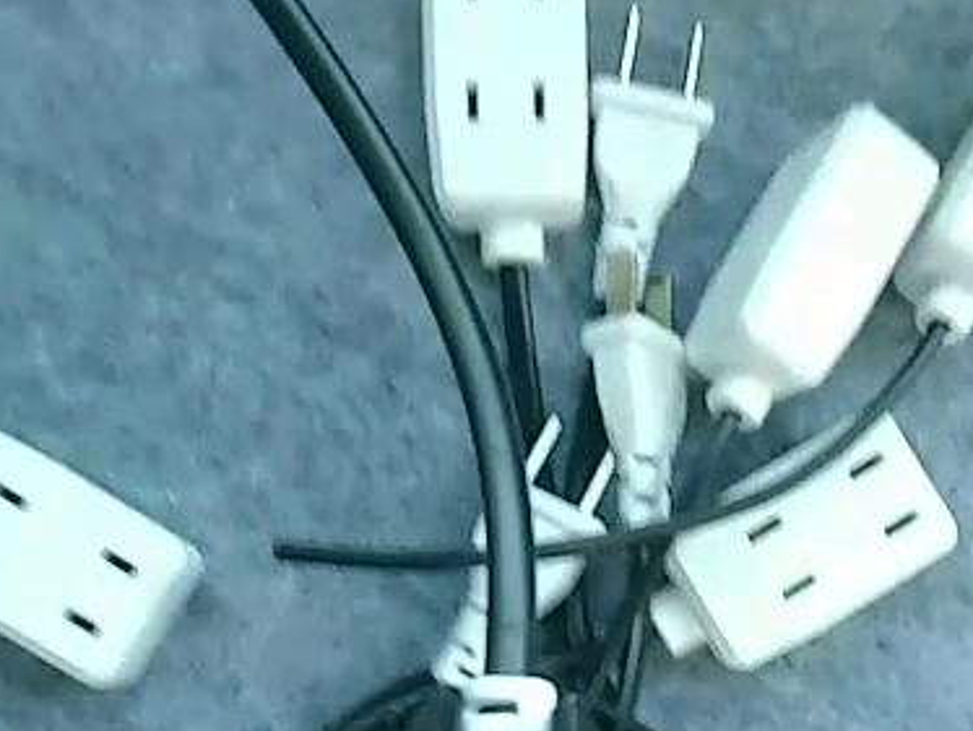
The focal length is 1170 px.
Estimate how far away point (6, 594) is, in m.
0.197
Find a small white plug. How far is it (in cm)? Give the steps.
Position in the image: (651, 128)
Edge pixels: (594, 157), (693, 157)
Size in pixels = 693 - 594 = 99 px
Physical size ~ 1.9 cm
Distance = focal length * physical size / size in pixels = 1170 * 1.9 / 99 = 22.5 cm
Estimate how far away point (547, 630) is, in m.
0.222
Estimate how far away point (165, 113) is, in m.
0.225
